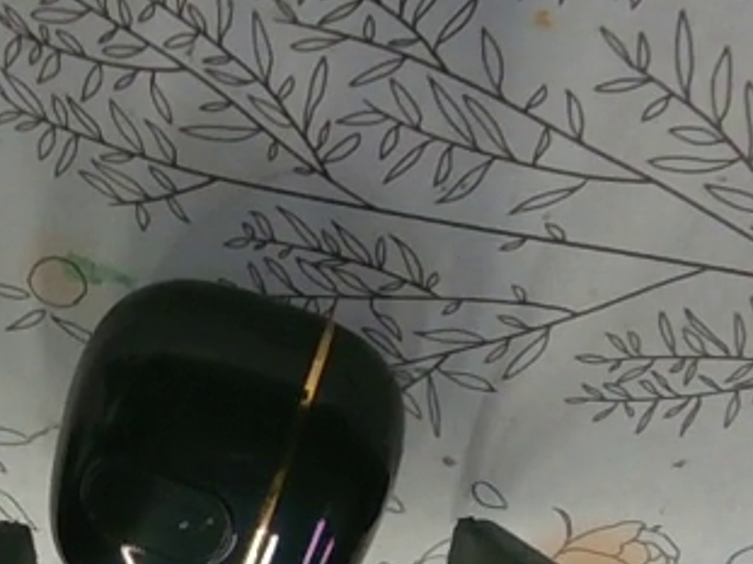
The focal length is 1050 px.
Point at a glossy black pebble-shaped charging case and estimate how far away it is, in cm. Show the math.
Location: (226, 465)
Edges: (67, 413), (382, 517)
Span in the image = sqrt((382 - 67)^2 + (517 - 413)^2) = 332 px
True span ≈ 4.2 cm
Distance from the camera = focal length * true span / span in the image = 1050 * 4.2 / 332 = 13.3 cm
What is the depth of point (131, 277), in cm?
14.5
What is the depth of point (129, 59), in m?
0.13
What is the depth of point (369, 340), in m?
0.14
